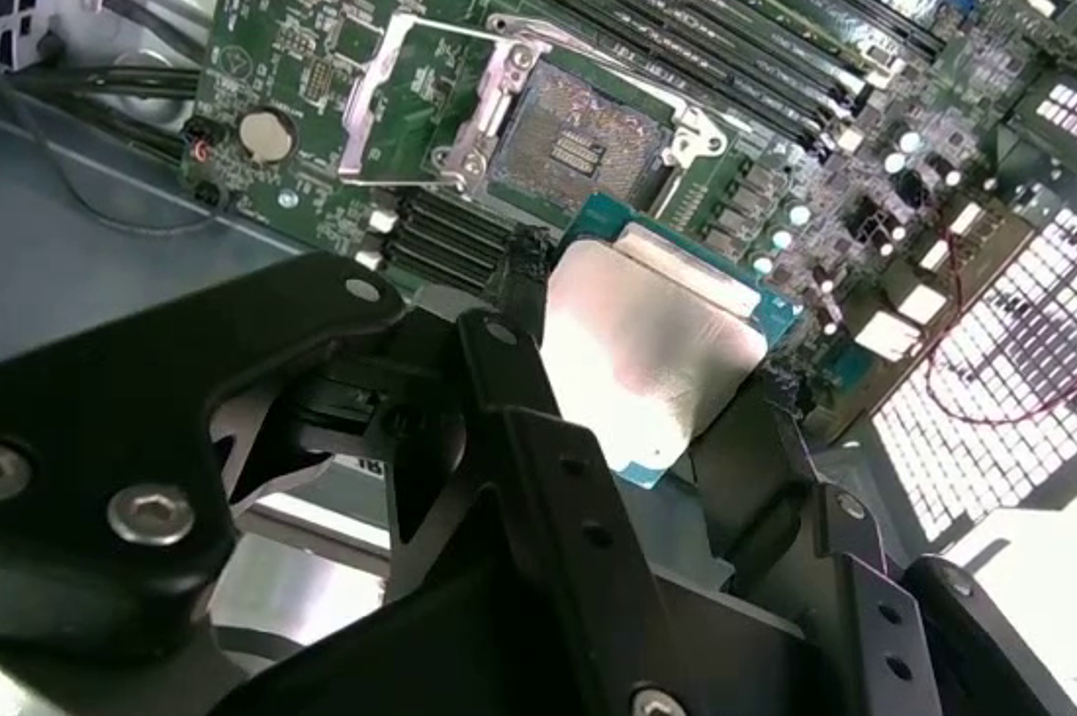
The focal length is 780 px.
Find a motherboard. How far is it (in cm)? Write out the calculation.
Pixel: (792, 94)
Endpoints: (188, 155), (991, 155)
Size in pixels = 991 - 188 = 803 px
Physical size ≈ 31.9 cm
Depth = focal length × physical size / size in pixels = 780 × 31.9 / 803 = 31.0 cm
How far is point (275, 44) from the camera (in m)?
0.291
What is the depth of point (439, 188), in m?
0.323
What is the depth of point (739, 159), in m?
0.312
